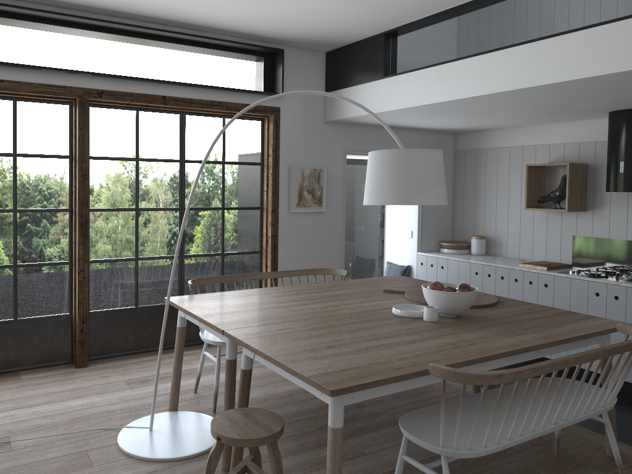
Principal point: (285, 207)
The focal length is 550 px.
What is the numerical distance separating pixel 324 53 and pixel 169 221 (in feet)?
7.50

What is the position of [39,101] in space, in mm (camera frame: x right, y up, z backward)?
(-1934, 839, -4304)

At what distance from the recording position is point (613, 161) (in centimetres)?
454

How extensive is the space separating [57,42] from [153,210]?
1565 millimetres

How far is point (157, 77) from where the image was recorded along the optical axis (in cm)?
476

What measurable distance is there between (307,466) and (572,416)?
52.2 inches

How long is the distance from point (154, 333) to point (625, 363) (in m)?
3.63

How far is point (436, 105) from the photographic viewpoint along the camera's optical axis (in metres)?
4.36

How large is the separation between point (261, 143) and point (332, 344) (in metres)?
3.10

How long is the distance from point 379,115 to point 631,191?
215 centimetres

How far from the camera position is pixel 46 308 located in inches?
173

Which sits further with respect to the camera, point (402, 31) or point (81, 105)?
point (402, 31)

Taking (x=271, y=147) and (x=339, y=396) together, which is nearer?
(x=339, y=396)

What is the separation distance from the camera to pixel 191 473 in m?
2.82

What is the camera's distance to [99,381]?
13.5 ft

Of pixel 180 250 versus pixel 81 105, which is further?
pixel 180 250

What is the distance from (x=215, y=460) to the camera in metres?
2.31

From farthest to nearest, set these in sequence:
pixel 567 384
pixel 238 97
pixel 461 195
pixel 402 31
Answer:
pixel 461 195
pixel 238 97
pixel 402 31
pixel 567 384

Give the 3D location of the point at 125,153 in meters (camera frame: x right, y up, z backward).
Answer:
(-1.36, 0.47, -4.67)

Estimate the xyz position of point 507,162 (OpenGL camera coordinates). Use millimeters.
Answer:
(2404, 495, -5897)

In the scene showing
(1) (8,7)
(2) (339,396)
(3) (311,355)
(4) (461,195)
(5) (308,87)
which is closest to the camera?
(2) (339,396)

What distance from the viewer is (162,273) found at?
4880 mm

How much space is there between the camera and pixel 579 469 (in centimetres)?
290
